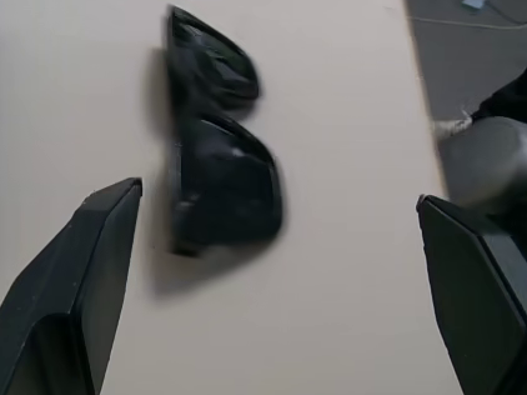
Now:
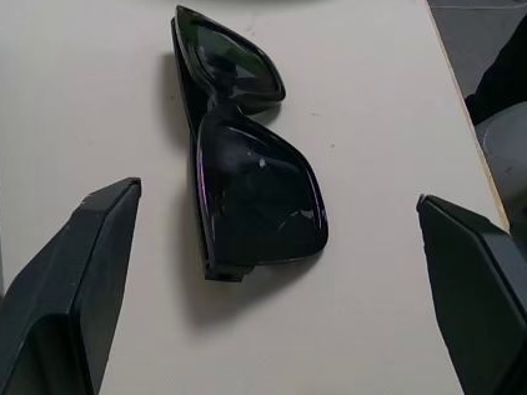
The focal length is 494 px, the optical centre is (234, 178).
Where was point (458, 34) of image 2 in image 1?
[456, 50]
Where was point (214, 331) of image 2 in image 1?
[173, 300]
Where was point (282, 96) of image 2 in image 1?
[258, 96]
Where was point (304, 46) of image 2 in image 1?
[286, 51]
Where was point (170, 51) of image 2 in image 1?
[160, 46]
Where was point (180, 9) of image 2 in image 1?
[172, 8]
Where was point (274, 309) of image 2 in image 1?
[229, 285]
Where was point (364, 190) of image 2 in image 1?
[324, 187]
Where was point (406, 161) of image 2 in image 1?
[367, 165]
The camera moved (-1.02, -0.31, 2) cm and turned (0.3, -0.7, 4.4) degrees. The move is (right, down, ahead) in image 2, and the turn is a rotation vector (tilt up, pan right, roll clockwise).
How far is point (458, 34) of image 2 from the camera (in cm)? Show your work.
In image 1: (456, 50)
Lens distortion: small
With the camera's turn undone = (456, 50) rotated by (-0.3, 0.7, -4.4) degrees = (453, 35)
Shift in x = 453 − 458 = -5 px, too small to triangulate
Depth ≈ 161.9 cm
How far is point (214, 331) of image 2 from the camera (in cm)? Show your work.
In image 1: (173, 300)
Lens distortion: small
With the camera's turn undone = (173, 300) rotated by (-0.3, 0.7, -4.4) degrees = (189, 307)
Shift in x = 189 − 214 = -25 px
Pixels from centre = 189 − 234 = -45 px
Depth = (focal length × move right − pixels from centre × move ahead) ÷ shift = (494 × (-1.02) − (-45) × 2) ÷ (-25) = (-503.88 − (-90)) ÷ (-25) = -413.88 ÷ (-25) = 16.6 cm
